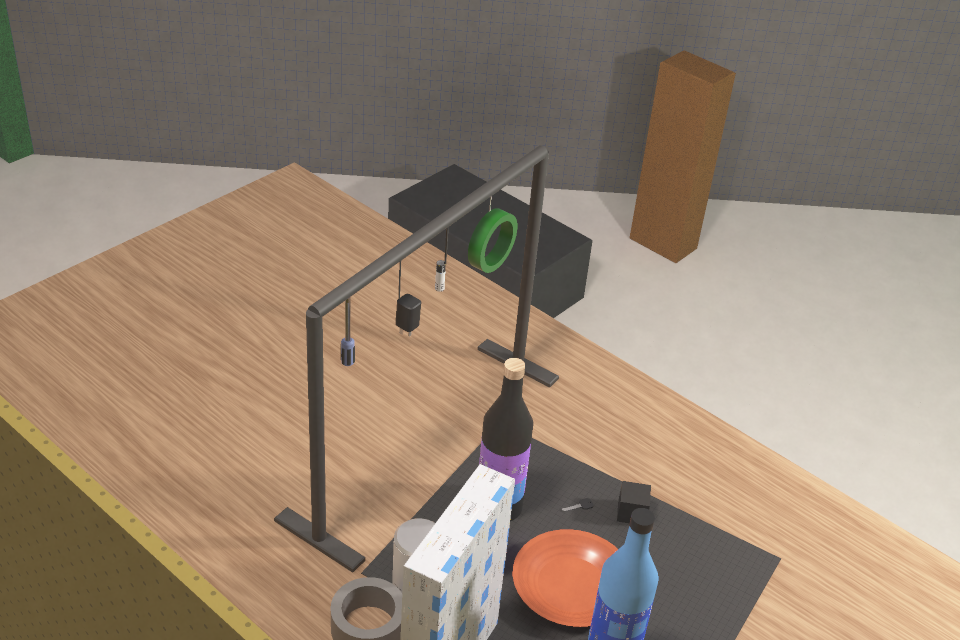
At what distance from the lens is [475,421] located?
2.126 metres

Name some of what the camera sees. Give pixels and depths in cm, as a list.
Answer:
- screwdriver (347, 341): 170.7 cm

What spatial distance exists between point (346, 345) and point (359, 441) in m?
0.402

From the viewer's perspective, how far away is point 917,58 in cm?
409.2

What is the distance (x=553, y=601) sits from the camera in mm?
1831

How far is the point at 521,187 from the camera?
4432mm

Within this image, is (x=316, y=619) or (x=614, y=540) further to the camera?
(x=614, y=540)

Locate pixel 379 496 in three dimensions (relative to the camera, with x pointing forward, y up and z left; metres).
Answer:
(1.977, -0.283, 0.161)

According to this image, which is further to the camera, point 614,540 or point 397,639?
point 614,540

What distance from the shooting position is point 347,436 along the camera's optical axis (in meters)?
2.077

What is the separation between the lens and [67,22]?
4.062 m

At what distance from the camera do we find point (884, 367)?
12.421 ft

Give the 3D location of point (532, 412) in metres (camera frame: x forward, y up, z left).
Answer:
(2.153, -0.162, -0.092)

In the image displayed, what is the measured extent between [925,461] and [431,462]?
77.49 inches

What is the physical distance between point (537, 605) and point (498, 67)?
2.653 meters

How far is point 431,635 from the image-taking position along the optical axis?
1535 mm

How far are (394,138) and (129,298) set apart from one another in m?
2.117

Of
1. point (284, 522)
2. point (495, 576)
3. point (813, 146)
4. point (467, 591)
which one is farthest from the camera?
point (813, 146)
